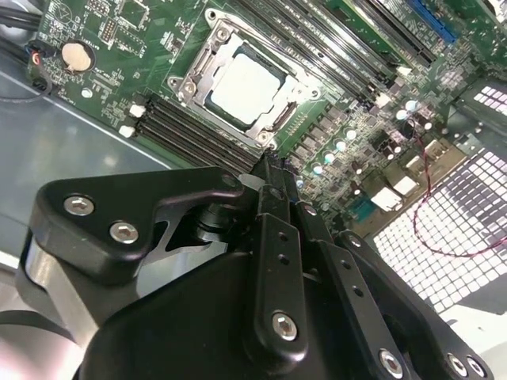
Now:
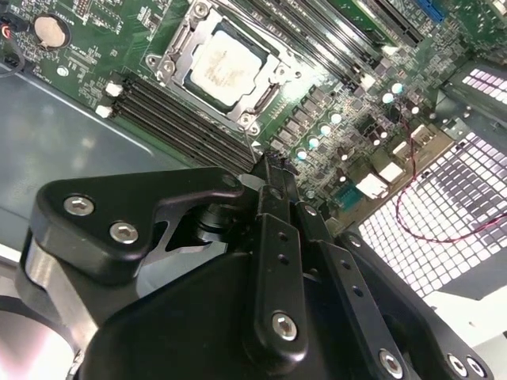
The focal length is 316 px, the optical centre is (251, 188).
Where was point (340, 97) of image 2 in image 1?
[355, 114]
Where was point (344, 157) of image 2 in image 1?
[358, 171]
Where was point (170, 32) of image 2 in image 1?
[192, 55]
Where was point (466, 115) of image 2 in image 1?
[478, 130]
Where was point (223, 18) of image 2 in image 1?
[243, 42]
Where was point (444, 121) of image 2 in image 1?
[456, 136]
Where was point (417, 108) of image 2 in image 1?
[429, 124]
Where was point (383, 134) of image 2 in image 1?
[397, 149]
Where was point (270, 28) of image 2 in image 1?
[288, 50]
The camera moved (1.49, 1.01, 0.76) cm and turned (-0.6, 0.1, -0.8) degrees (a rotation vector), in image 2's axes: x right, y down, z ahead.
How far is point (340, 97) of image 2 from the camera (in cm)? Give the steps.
Match in image 1: (355, 114)
Lens distortion: small
With the camera's turn undone = (355, 114) rotated by (0.6, -0.1, 0.8) degrees = (356, 112)
Shift in x = 356 - 340 = 16 px
Pixels from centre = 356 - 251 = 105 px
Depth = (focal length * move right - pixels from centre * move ahead) / shift = (316 * 1.49 - 105 * 0.76) / 16 = (470.84 - 79.8) / 16 = 391.04 / 16 = 24.4 cm
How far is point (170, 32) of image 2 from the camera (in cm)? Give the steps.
Match in image 1: (192, 55)
Lens distortion: small
With the camera's turn undone = (192, 55) rotated by (0.6, -0.1, 0.8) degrees = (193, 50)
Shift in x = 193 - 170 = 23 px
Pixels from centre = 193 - 251 = -58 px
Depth = (focal length * move right - pixels from centre * move ahead) / shift = (316 * 1.49 - (-58) * 0.76) / 23 = (470.84 - (-44.08)) / 23 = 514.92 / 23 = 22.4 cm
